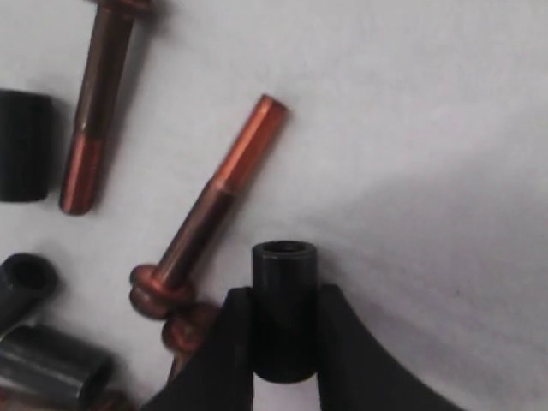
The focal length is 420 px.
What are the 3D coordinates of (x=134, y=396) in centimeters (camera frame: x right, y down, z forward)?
(-5.1, 7.4, 14.9)

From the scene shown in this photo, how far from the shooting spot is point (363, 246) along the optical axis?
12.2 cm

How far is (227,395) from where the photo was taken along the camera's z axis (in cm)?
7.0

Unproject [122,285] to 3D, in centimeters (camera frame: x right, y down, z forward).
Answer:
(-5.2, 3.3, 14.1)

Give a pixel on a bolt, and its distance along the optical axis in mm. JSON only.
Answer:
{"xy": [224, 183], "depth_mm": 116}

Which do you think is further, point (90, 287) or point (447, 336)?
point (90, 287)

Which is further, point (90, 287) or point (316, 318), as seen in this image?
point (90, 287)

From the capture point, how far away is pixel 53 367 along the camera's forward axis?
0.129 m

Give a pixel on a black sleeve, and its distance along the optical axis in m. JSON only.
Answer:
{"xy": [282, 265], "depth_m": 0.103}

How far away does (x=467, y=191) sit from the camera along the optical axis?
0.113m

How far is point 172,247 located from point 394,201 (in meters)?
0.065

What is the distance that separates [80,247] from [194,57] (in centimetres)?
7.5

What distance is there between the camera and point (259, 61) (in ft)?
0.386

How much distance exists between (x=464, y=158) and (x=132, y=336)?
0.394 ft

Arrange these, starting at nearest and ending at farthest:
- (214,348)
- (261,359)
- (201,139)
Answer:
1. (214,348)
2. (261,359)
3. (201,139)

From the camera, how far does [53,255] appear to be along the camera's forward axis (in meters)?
0.144

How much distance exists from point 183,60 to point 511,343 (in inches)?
4.86

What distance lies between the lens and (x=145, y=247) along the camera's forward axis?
0.449ft

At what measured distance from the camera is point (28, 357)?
0.424ft
